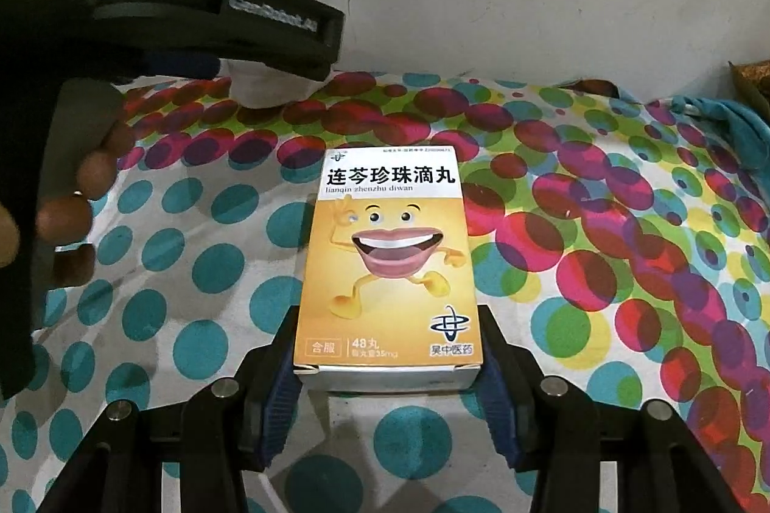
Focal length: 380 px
- In the real world, how wide is the yellow medicine box?
A) 3.2 cm
B) 7.9 cm
C) 5.0 cm
D) 12.4 cm
- C
- Looking at this photo, what's the depth of the yellow medicine box?
A) 10.0 cm
B) 19.1 cm
C) 36.5 cm
- A
